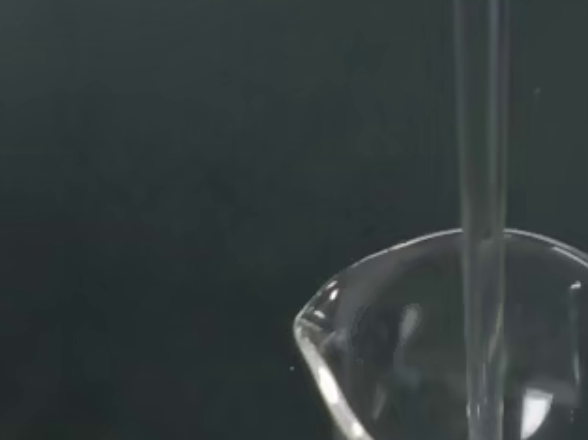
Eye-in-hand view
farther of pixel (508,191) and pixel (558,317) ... pixel (508,191)
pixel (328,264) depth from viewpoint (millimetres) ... 371
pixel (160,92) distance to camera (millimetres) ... 435
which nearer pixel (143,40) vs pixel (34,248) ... pixel (34,248)
